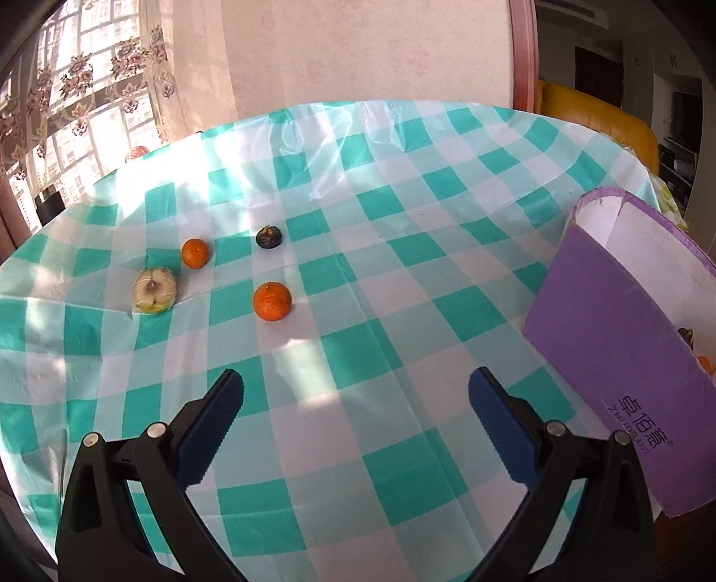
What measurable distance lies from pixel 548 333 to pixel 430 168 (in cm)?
32.7

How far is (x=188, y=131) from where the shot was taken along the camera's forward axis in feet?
2.64

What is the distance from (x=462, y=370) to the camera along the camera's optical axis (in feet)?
0.67

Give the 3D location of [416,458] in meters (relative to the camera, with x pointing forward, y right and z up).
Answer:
(0.160, 0.041, -0.111)

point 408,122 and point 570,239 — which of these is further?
point 408,122

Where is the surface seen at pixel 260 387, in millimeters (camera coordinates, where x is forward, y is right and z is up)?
(209, -79, -77)

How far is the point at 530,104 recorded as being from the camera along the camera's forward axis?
47.6cm

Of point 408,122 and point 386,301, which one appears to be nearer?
point 386,301

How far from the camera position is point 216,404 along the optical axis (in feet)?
0.27

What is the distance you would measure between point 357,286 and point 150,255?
11.10 inches

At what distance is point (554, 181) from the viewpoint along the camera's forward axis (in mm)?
322

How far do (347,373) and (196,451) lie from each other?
15.7cm

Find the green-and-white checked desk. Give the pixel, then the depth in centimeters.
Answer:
[358,250], 33.0 centimeters

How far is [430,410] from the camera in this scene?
7.28 inches

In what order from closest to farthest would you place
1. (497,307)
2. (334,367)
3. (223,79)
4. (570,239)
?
1. (570,239)
2. (334,367)
3. (497,307)
4. (223,79)

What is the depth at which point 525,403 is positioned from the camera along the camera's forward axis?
0.07 meters

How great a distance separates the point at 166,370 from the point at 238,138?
0.34 m

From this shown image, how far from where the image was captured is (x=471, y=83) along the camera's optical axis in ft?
1.74

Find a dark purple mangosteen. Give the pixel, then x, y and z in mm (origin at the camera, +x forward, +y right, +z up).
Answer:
[270,236], at (342, -113, 75)
